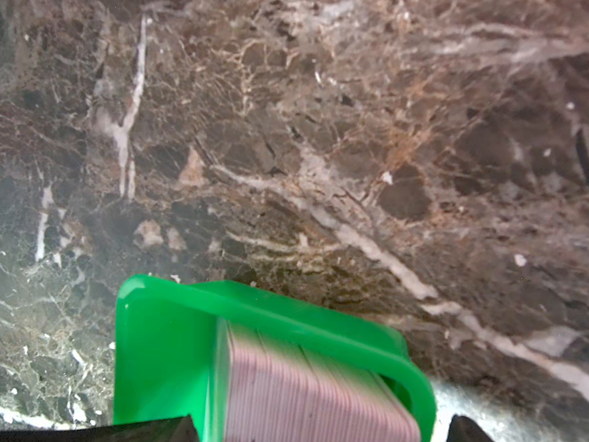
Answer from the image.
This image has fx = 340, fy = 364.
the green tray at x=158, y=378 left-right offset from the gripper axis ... left 54 mm
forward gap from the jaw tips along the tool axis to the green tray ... 23 mm
